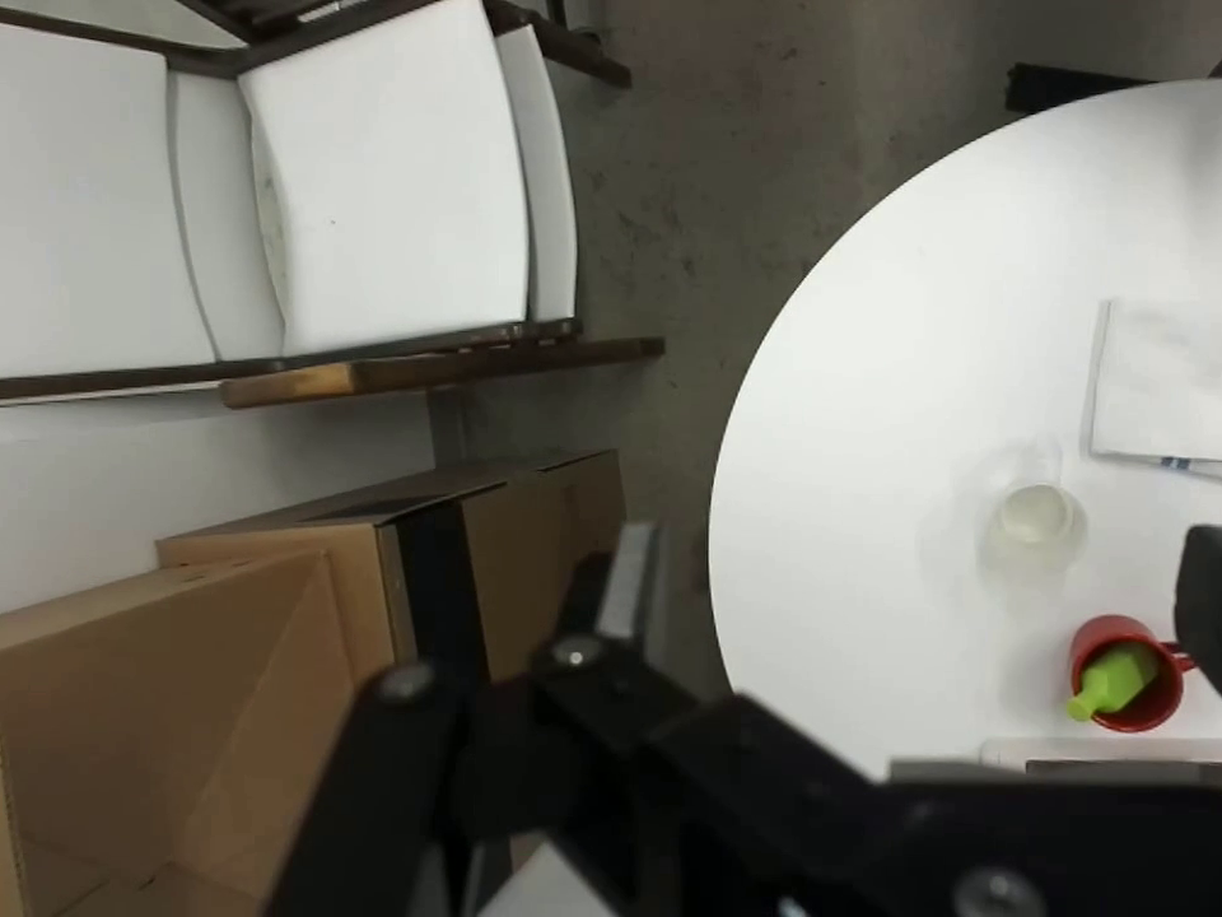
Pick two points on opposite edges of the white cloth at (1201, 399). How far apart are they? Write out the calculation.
Actual size: about 14.9 cm
Opposite edges: (1195, 473), (1211, 303)
Apparent size = sqrt((1211 - 1195)^2 + (473 - 303)^2) = 171 px
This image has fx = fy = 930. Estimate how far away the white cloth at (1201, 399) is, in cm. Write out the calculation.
Depth = focal length * actual size / apparent size = 930 * 14.9 / 171 = 81.0 cm
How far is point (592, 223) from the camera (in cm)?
161.4
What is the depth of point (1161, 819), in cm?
9.2
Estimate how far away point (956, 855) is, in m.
0.08
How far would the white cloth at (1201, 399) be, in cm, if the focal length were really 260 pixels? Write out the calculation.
Depth = focal length * actual size / apparent size = 260 * 14.9 / 171 = 22.7 cm
